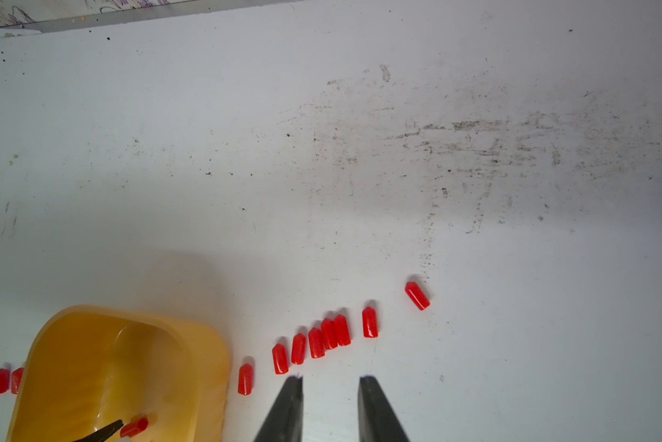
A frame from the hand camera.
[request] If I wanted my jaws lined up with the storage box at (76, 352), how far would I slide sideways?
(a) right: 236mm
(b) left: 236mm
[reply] b
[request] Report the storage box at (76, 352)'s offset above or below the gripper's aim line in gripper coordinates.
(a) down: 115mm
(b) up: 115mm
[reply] a
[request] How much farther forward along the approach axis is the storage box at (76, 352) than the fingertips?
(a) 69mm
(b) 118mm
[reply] b
